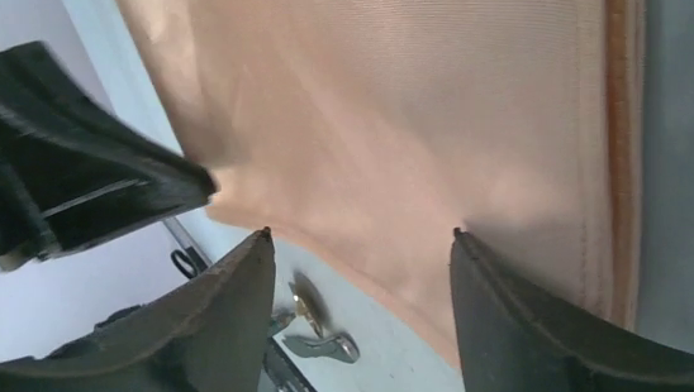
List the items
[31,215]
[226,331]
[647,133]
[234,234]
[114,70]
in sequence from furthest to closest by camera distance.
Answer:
[114,70], [234,234], [31,215], [226,331], [647,133]

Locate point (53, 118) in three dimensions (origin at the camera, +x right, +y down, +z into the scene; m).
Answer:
(-0.136, -0.036, 0.257)

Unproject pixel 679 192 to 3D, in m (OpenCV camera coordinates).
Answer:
(0.054, -0.001, 0.086)

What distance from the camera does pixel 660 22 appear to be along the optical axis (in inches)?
2.93

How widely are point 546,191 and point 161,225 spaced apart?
904 millimetres

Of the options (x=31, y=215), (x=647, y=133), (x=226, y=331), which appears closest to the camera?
(x=647, y=133)

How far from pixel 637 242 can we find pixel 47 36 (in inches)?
31.10

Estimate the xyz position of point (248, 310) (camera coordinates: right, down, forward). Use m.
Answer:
(-0.022, 0.025, 0.123)

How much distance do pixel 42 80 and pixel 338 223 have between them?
16.9 cm

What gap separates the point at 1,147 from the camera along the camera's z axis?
0.255 metres

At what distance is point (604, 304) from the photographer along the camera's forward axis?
10.7 cm

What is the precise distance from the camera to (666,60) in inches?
3.00

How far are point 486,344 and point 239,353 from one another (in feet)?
0.171

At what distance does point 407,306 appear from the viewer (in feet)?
0.653

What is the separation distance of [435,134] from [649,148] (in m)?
0.052

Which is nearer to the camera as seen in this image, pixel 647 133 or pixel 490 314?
pixel 647 133

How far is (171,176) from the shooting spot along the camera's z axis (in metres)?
0.259

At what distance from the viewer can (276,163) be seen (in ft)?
0.761

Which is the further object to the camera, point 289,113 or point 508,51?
point 289,113

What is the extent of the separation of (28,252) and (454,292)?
0.705ft

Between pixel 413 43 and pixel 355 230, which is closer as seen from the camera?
pixel 413 43

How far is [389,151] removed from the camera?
15.4 cm

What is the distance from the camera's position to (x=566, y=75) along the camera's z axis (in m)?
0.090
